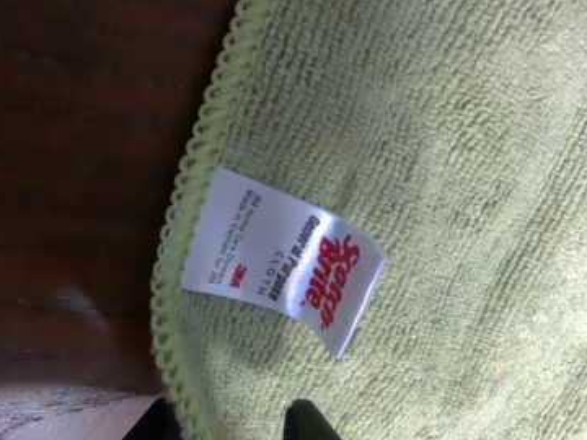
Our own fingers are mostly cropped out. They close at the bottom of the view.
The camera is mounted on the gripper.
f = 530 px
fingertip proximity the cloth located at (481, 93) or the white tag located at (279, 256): white tag
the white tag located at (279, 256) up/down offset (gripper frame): up 2.6 cm
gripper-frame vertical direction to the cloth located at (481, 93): up
